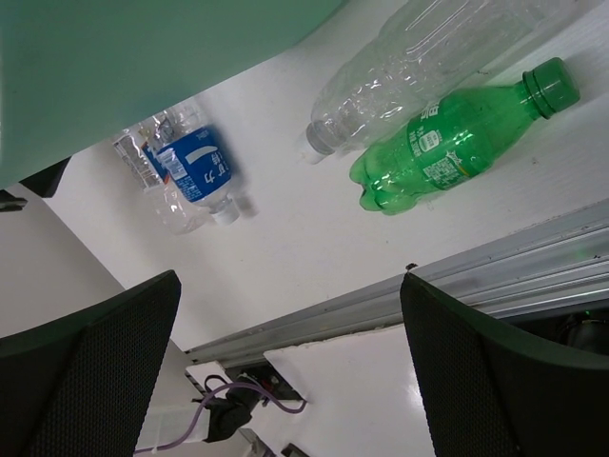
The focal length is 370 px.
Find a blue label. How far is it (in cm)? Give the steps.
Position in the image: (193, 159)
Edge pixels: (180, 138), (211, 193)
Size in pixels = sqrt((211 - 180)^2 + (193 - 138)^2) = 63 px
Physical size: about 6.8 cm
Distance = focal length * physical size / size in pixels = 370 * 6.8 / 63 = 39.9 cm
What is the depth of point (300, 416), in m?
0.763
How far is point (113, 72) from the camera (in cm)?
13.3
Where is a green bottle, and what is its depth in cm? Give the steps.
Position in the image: (453, 142)
Edge pixels: (443, 99), (483, 170)
Size in pixels = sqrt((483 - 443)^2 + (170 - 99)^2) = 81 px
Physical size: about 5.5 cm
Distance = focal length * physical size / size in pixels = 370 * 5.5 / 81 = 25.1 cm
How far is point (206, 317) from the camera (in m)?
0.742
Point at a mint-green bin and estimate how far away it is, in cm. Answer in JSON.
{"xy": [91, 67], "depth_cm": 12.0}
